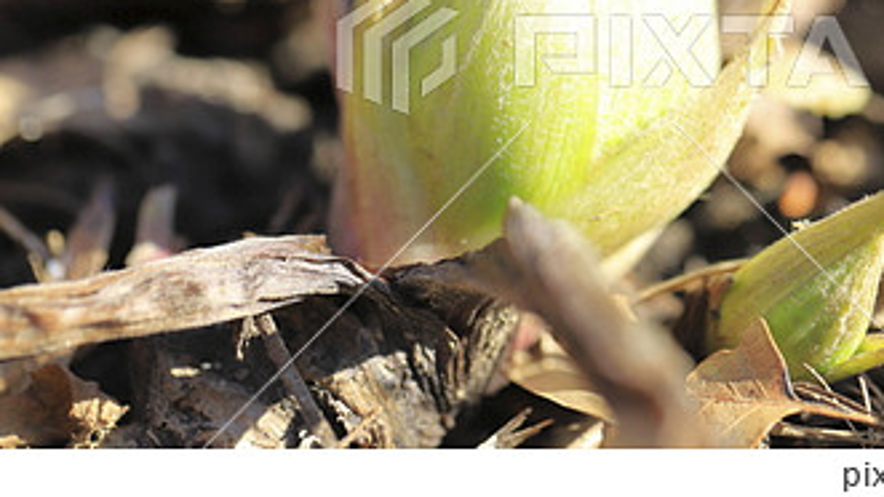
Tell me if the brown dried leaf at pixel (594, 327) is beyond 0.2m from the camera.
no
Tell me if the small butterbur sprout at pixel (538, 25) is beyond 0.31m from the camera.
no
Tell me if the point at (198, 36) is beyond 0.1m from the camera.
yes
